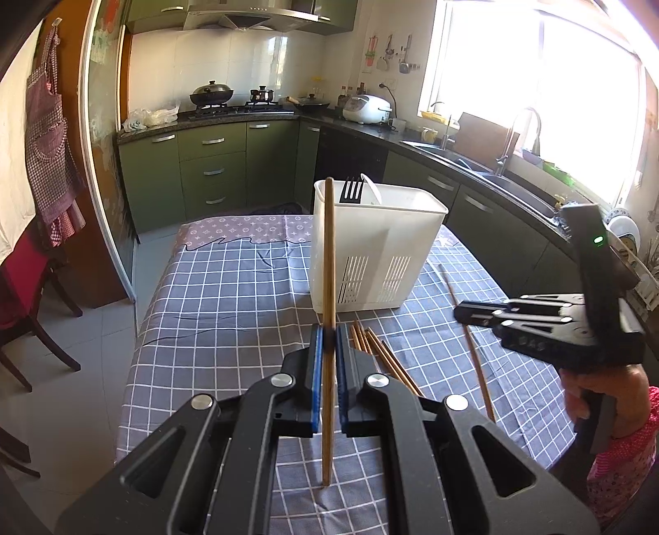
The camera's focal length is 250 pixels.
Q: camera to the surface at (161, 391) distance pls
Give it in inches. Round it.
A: 8 in
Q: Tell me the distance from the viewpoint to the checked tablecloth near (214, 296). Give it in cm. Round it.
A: 32 cm
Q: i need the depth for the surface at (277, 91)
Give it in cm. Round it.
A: 179 cm
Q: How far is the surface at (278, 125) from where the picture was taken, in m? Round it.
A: 1.53 m
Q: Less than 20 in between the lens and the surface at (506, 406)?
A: yes
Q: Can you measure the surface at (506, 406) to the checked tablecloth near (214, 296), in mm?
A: 420 mm
